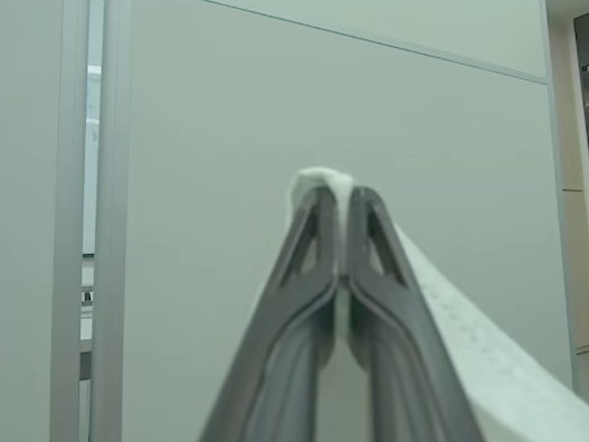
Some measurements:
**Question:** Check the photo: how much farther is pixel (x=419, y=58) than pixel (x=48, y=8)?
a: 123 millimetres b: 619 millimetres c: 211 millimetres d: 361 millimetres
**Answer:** d

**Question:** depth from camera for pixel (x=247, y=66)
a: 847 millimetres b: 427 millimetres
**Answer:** a

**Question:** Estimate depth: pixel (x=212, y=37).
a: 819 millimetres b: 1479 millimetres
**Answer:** a

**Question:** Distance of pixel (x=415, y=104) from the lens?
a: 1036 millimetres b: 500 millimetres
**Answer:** a

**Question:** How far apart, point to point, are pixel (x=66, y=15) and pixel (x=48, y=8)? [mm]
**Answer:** 22 millimetres

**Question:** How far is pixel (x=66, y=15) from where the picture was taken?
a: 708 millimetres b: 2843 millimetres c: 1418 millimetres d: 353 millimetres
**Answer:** a

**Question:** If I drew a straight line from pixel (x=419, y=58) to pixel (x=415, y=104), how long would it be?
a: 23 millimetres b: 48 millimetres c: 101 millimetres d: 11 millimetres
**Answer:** c

